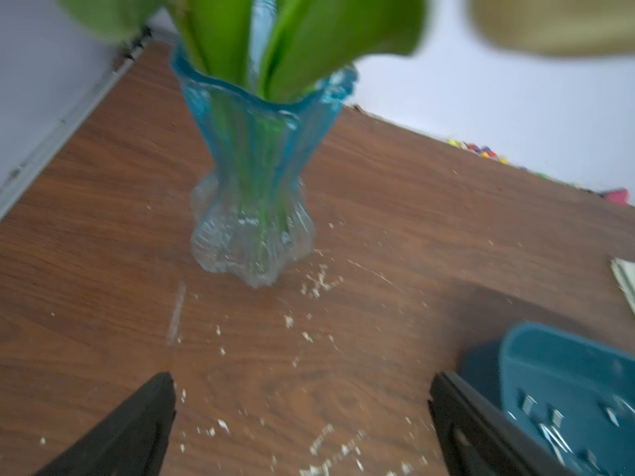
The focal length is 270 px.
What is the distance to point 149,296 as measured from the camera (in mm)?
234

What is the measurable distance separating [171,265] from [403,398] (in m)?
0.251

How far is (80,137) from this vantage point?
0.284 metres

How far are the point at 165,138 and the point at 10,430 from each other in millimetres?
279

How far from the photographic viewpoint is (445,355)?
0.952 feet

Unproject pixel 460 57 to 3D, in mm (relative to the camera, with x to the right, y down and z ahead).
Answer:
(194, -232, 377)

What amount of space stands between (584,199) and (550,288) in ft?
0.720

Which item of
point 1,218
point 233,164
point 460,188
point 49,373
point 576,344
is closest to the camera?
point 233,164

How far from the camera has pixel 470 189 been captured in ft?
1.367

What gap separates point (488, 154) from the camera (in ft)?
1.594

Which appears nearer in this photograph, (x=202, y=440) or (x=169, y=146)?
(x=202, y=440)

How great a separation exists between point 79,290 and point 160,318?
2.93 inches

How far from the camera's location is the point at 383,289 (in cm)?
30.3

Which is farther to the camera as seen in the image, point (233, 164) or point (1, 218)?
point (1, 218)

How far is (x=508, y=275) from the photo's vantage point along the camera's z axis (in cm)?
36.2

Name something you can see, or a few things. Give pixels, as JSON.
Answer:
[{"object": "blue glass vase", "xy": [253, 197]}]

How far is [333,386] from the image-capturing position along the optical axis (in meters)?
0.248

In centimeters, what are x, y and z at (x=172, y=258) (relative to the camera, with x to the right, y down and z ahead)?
(-14.3, 1.9, 25.3)
